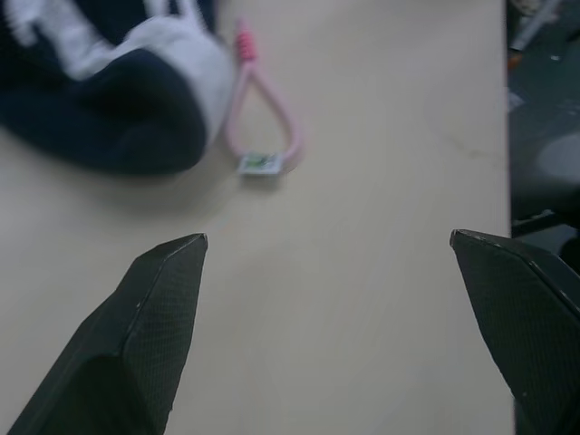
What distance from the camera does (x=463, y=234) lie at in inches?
3.74

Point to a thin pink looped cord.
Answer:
(263, 109)

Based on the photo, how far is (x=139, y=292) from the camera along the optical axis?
0.215 ft

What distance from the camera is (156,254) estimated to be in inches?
3.12

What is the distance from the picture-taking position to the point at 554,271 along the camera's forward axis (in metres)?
0.068

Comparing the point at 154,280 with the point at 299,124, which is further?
the point at 299,124

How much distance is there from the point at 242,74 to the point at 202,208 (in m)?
0.103

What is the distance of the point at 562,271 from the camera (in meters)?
0.068

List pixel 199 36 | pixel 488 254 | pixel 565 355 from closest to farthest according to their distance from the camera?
pixel 565 355 < pixel 488 254 < pixel 199 36

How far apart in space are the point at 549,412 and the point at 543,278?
2.4 cm

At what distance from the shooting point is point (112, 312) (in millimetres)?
62

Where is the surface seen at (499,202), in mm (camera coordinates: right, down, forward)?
(119, -9, 202)

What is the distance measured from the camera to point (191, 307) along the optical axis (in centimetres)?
8.8

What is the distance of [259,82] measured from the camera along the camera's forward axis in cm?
23.7

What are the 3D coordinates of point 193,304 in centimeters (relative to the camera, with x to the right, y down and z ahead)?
(-2.4, 2.1, 8.9)

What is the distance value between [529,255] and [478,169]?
0.520ft

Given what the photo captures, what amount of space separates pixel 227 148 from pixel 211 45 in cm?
5.7
